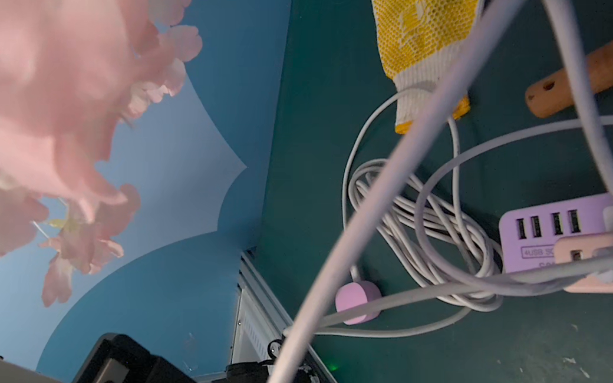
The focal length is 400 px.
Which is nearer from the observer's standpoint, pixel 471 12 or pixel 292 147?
pixel 471 12

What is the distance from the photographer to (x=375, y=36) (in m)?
0.456

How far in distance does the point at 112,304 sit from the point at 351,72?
0.565m

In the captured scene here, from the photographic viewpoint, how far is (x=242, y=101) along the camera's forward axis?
65.9cm

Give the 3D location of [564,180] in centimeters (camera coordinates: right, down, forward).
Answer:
(16.6, -0.5, 28.7)

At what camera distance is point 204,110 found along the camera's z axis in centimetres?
63.7

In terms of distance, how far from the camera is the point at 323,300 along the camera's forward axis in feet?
0.230

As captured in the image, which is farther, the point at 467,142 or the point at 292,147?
the point at 292,147

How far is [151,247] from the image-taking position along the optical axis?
0.685 m

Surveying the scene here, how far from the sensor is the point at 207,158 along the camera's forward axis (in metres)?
0.669

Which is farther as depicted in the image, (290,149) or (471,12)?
(290,149)

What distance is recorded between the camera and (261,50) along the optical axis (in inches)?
25.25

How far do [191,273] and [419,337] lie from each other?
0.489 m

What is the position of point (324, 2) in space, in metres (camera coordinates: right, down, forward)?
(0.018, -0.228, 0.547)

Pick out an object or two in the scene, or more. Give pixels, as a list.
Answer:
- lilac charging cable [395,178]

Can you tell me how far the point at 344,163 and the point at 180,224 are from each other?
1.136 ft

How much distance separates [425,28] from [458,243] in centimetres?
17.9

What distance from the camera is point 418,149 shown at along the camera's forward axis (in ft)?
0.242
